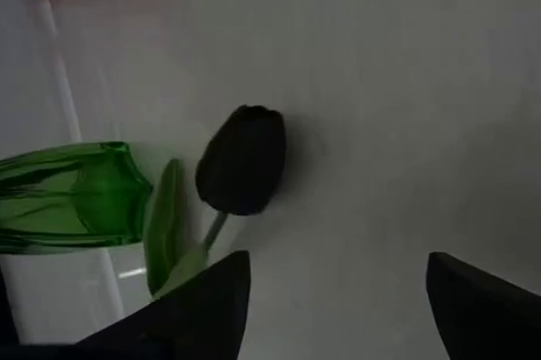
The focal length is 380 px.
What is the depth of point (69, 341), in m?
0.273
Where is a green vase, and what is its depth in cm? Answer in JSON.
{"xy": [46, 204], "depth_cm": 17.6}
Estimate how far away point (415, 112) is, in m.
0.149
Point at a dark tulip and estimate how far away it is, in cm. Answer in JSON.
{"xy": [241, 161], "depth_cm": 14.8}
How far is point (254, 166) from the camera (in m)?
0.150
